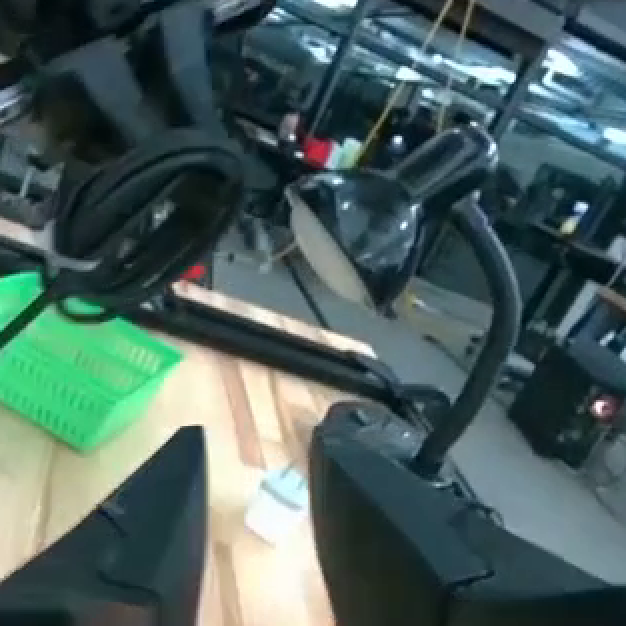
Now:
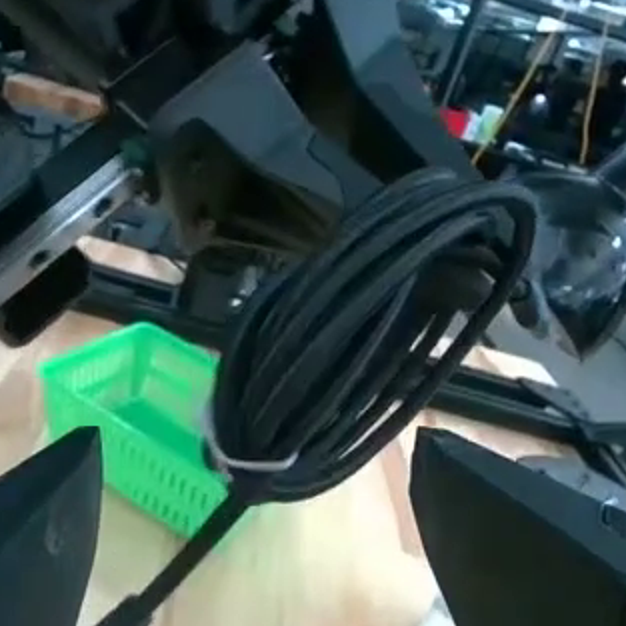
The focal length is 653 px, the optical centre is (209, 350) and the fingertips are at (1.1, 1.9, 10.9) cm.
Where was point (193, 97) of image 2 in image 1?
[73, 58]
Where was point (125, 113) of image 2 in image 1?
[28, 58]
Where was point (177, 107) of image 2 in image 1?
[62, 61]
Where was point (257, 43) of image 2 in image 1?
[119, 38]
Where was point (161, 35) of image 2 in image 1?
[60, 17]
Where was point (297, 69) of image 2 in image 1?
[142, 61]
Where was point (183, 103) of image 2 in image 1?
[66, 60]
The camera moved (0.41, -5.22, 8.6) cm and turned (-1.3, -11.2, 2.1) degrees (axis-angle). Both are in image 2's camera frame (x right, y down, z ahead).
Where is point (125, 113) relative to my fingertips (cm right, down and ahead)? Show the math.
In image 1: (28, 58)
Lens distortion: small
Without the rotation = (28, 58) rotated by (1.3, 11.2, -2.1) degrees = (148, 55)
Disparity in y = 55 - 113 = -58 px
Pixels from centre = 55 - 350 = -295 px
Depth = (focal length * move down - pixels from centre * move ahead) / disparity = (653 * (-5.22) - (-295) * 8.6) / (-58) = (-3408.66 - (-2537)) / (-58) = -871.66 / (-58) = 15.0 cm
Right of the camera = (x - centre x) * depth / focal length = (125 - 209) * 15.0 / 653 = -1.9 cm
Down from the camera = (y - centre y) * depth / focal length = (113 - 350) * 15.0 / 653 = -5.4 cm
Offset = (right, down, depth) - fingertips = (-1.9, -5.4, 15.0) - (1.1, 1.9, 10.9) = (-3.0, -7.3, 4.1) cm
If I closed now, would that point be between the fingertips? no
